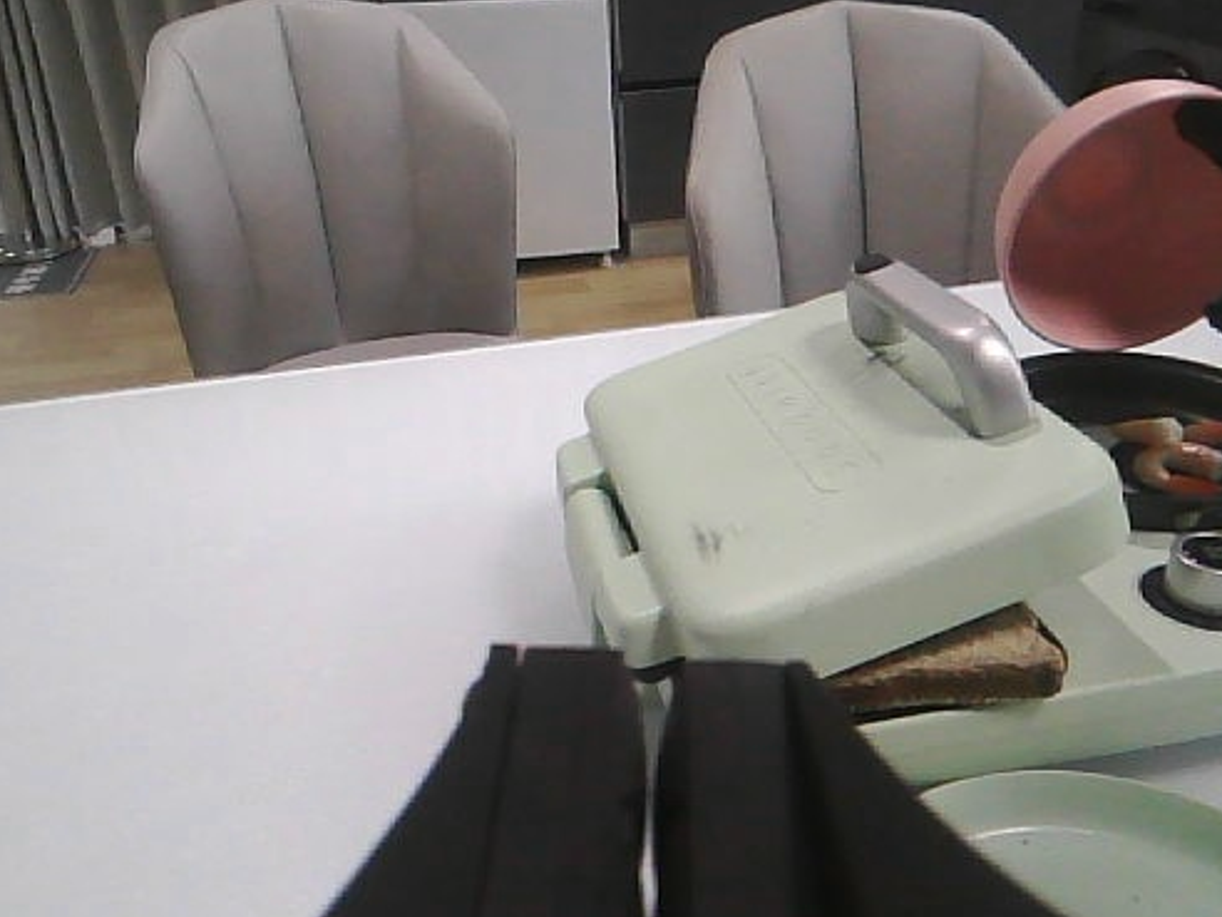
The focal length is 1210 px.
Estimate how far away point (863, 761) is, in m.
0.094
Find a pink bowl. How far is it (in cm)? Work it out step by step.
Position in the image: (1126, 232)
Opposite edges: (1136, 83), (1136, 344)
Apparent size = 344 - 83 = 261 px
Physical size ~ 12.2 cm
Depth = focal length * physical size / apparent size = 1210 * 12.2 / 261 = 56.6 cm
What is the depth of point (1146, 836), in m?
0.437
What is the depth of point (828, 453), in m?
0.476
